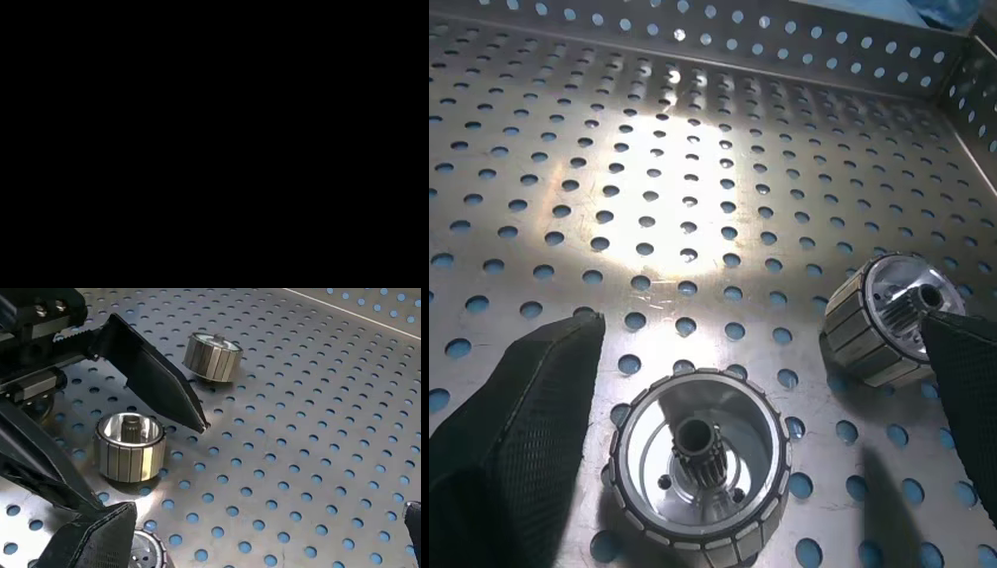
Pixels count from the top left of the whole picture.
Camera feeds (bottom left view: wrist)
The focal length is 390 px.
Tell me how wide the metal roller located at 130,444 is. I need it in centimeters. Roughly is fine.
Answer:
The metal roller located at 130,444 measures 4 cm across.
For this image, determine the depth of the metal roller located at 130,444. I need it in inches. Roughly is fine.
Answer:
The metal roller located at 130,444 has a depth from the camera of 7 in.
